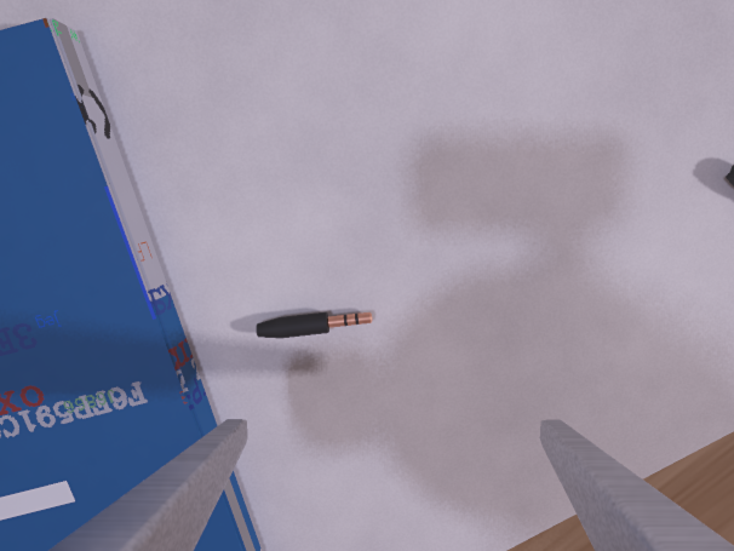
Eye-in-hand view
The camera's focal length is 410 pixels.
I need to line up with the point at (241, 124). How far sideways? No need to be exact. left: 4 centimetres
in gripper frame, up/down to the point at (331, 197)? No need to be exact. up: 6 centimetres
If you want to line up with the point at (331, 197), is it a left or a right move? left
